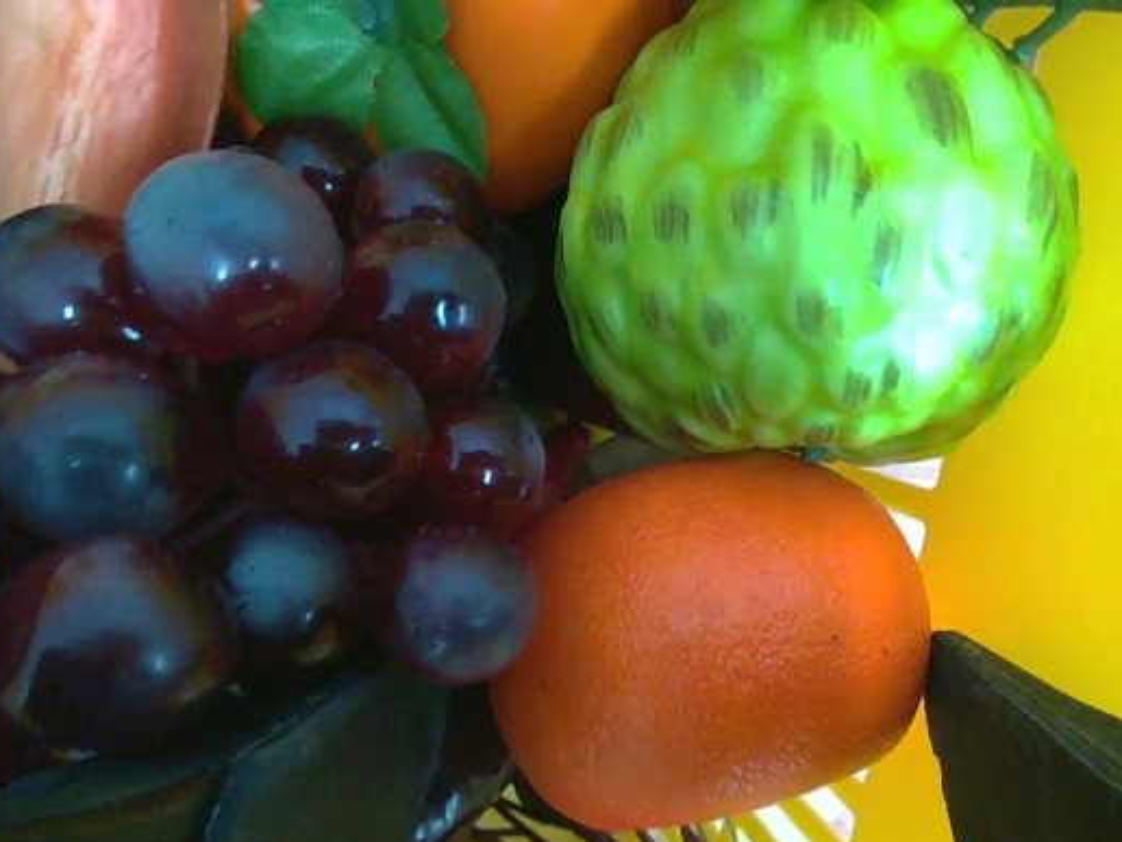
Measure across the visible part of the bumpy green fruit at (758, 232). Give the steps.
Real size ≈ 7.2 cm
Opposite edges: (559, 232), (1079, 232)
Size in the image = 1079 − 559 = 520 px
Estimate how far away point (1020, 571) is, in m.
0.14
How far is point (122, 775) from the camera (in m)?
0.07
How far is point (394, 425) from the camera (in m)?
0.10
